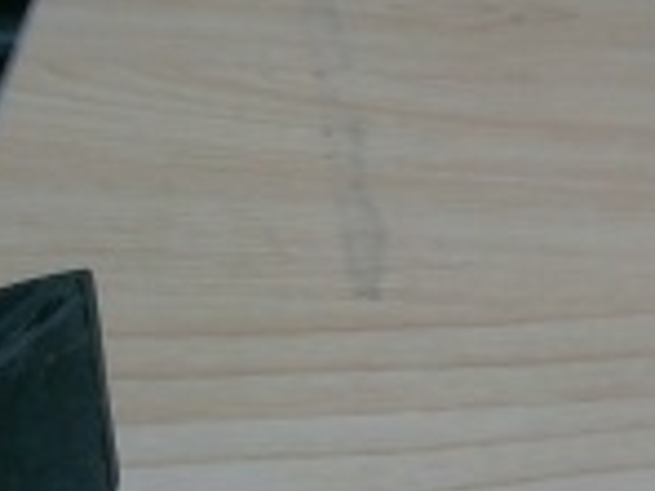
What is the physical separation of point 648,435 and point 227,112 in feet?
0.45

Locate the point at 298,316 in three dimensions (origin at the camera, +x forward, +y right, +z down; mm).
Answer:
(191, -5, 14)

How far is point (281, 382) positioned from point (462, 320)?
3.9 centimetres

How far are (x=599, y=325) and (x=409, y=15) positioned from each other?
14.9cm

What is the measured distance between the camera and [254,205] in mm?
220

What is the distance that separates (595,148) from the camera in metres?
0.25

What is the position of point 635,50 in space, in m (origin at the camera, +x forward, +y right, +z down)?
(0.299, 0.099, -0.063)

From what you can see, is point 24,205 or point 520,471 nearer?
point 520,471

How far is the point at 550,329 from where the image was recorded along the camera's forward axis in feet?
0.62

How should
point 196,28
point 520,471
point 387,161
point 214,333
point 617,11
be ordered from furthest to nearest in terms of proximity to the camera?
point 617,11, point 196,28, point 387,161, point 214,333, point 520,471

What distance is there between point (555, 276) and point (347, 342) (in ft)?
0.17

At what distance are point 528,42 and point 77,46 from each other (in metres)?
0.13

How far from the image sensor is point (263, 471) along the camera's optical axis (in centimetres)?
16.0

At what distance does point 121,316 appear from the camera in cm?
18.9

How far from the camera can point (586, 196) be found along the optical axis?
229mm

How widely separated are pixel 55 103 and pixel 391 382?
0.12 m

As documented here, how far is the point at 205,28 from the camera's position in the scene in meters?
0.29

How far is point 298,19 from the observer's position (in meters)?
0.30

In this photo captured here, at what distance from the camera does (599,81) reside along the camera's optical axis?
278mm

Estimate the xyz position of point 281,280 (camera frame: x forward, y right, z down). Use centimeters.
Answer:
(19.9, -0.9, 0.7)

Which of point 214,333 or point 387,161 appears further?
point 387,161

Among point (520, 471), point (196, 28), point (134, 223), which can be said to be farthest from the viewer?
point (196, 28)

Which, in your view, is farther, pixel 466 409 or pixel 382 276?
pixel 382 276
